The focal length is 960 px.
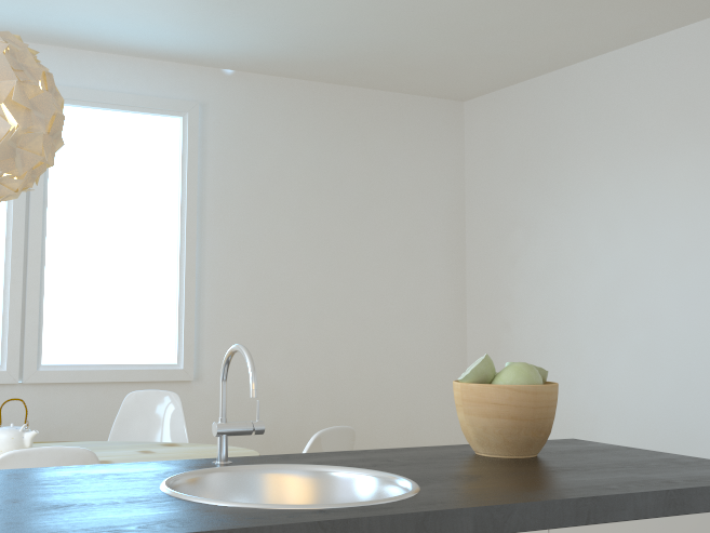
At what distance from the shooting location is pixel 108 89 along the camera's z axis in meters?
5.18

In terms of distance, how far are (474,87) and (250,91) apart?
1.43m

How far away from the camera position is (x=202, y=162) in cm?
543

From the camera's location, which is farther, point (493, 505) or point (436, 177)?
point (436, 177)

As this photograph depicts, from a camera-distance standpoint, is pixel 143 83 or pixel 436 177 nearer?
pixel 143 83

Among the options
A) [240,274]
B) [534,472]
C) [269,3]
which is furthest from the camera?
[240,274]

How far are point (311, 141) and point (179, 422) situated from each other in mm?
2121

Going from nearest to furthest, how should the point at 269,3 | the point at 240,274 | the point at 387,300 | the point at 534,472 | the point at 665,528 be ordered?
1. the point at 665,528
2. the point at 534,472
3. the point at 269,3
4. the point at 240,274
5. the point at 387,300

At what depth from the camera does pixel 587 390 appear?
536 cm

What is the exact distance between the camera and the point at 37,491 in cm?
141

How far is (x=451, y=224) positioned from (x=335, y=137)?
39.0 inches

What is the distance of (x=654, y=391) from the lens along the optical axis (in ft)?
16.3

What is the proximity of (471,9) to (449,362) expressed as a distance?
2489 mm

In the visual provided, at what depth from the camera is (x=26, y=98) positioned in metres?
3.02

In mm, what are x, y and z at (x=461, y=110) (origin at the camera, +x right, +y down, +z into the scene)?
(709, -1036, 6386)

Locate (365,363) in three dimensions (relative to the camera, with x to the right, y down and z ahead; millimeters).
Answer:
(63, 593, 5908)

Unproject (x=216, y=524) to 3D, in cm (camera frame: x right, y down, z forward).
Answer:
(-17, 32, 120)

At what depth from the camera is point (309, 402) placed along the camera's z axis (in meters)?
5.70

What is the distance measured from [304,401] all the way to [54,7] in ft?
8.68

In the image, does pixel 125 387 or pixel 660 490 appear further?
pixel 125 387

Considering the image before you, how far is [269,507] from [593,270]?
168 inches

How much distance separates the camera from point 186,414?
5308mm

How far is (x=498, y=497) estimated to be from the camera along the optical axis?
1.44 meters
